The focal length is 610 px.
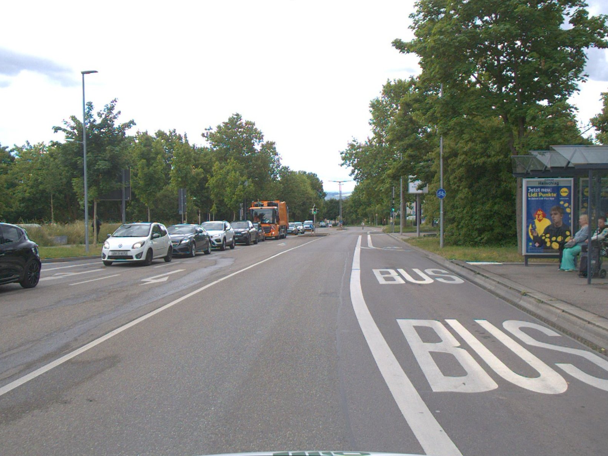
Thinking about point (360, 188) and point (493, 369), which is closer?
point (493, 369)

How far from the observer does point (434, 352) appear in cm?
708

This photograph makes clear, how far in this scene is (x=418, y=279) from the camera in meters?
15.1

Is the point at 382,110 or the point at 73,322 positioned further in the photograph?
the point at 382,110

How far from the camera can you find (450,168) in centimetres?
2619

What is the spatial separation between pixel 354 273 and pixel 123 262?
8372 mm

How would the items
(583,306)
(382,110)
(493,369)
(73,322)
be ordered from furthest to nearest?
1. (382,110)
2. (583,306)
3. (73,322)
4. (493,369)

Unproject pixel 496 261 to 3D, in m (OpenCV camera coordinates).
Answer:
(5.57, 0.93, 17.89)

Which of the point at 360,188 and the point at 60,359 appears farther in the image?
the point at 360,188

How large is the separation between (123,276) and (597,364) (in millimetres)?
12470

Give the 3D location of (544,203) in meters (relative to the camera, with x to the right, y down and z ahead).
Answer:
(6.52, -0.65, 16.80)

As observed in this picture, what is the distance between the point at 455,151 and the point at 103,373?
75.1ft

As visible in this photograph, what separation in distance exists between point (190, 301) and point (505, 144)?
1740 cm

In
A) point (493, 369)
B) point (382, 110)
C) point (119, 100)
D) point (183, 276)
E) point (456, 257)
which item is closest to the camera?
point (493, 369)

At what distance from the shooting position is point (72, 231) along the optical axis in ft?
130

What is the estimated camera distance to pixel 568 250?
15.2 meters

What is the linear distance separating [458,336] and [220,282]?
7534 millimetres

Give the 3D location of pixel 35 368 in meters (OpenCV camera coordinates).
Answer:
(-2.67, 1.34, 6.07)

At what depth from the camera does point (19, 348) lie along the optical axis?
23.2 ft

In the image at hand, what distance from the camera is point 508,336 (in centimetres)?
810

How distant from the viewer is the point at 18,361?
642 centimetres

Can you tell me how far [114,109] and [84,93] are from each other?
231 centimetres

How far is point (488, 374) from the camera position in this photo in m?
6.18
